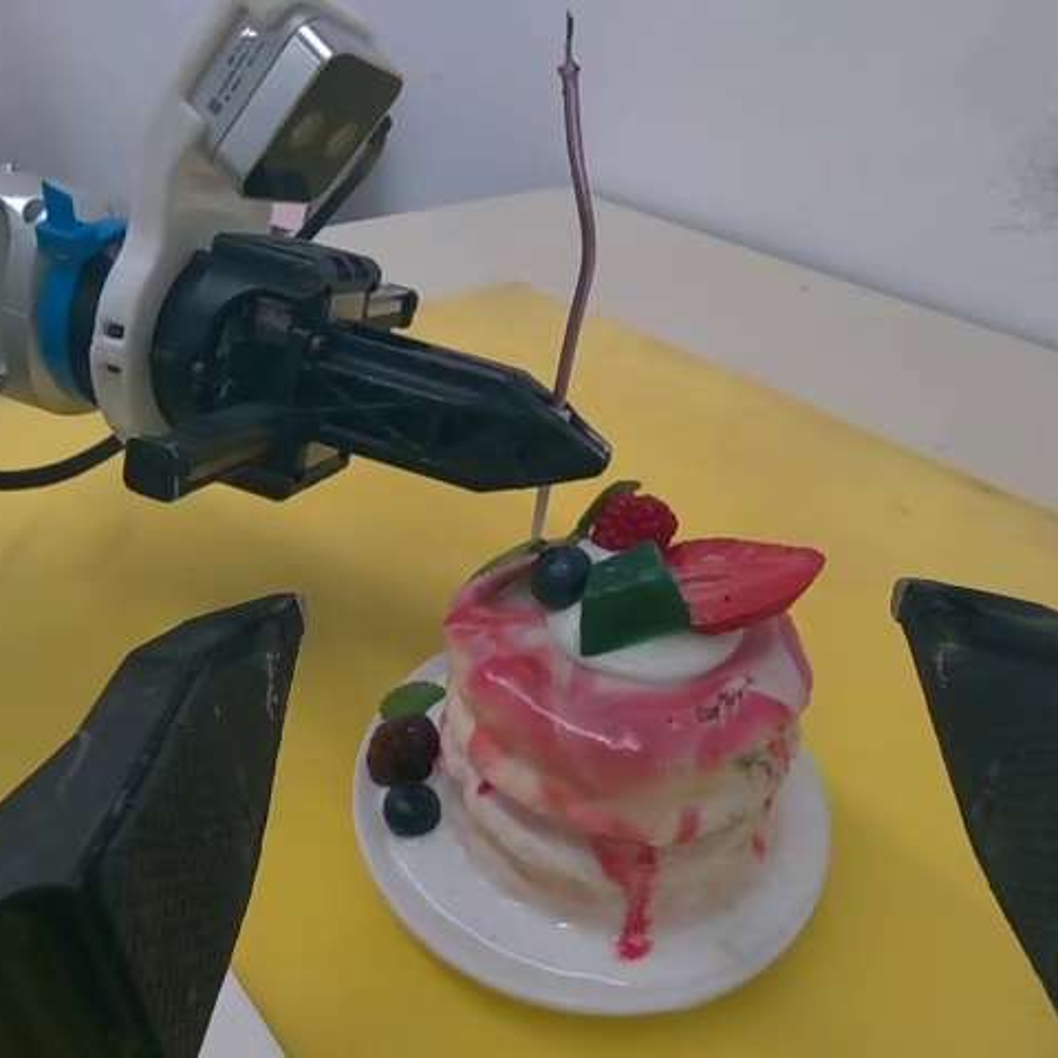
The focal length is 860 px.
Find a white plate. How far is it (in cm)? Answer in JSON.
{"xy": [503, 942], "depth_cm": 19.0}
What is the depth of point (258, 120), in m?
0.20
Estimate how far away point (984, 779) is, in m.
0.08
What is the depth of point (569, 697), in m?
0.17
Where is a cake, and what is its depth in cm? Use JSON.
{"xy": [627, 699], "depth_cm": 17.0}
